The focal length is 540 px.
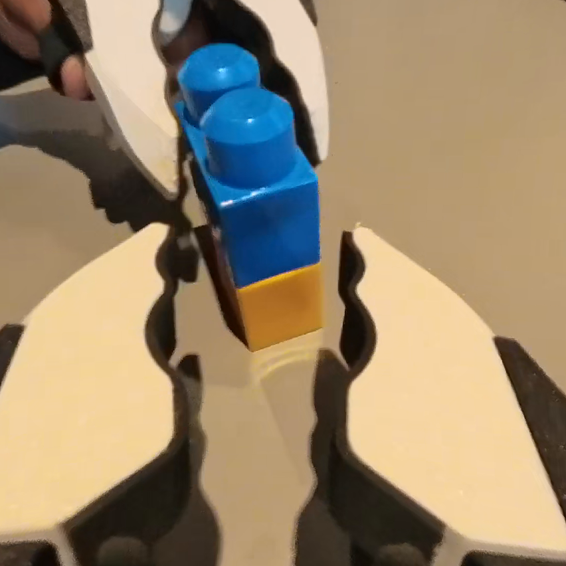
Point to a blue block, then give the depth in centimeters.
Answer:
(260, 200), 15.3 centimeters

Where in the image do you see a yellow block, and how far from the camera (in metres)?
(280, 307), 0.194 metres

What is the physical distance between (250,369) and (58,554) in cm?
14.3

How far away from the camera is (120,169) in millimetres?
293

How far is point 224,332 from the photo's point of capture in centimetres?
21.7

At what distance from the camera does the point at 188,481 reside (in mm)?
81

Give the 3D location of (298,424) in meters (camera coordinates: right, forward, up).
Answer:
(0.005, 0.190, -0.049)

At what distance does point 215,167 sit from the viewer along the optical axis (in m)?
0.153

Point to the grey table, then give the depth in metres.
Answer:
(519, 248), 0.234 metres

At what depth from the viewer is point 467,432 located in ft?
0.245

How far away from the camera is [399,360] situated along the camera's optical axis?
0.086 meters

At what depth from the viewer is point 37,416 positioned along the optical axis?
7.3cm

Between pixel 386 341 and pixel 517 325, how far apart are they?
0.140 m

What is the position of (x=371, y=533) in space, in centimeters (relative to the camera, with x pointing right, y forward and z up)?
(1.2, 7.4, -3.3)

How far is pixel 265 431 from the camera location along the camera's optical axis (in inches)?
7.41
